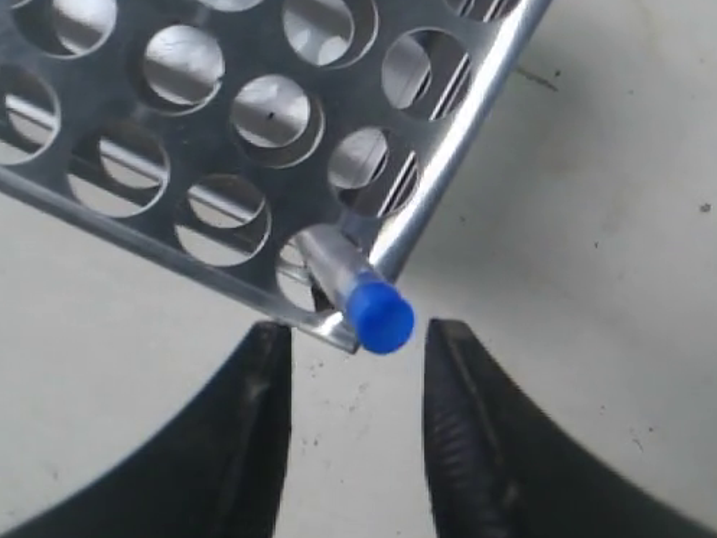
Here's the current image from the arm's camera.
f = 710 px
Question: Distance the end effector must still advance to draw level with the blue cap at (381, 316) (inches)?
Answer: ~0.7 in

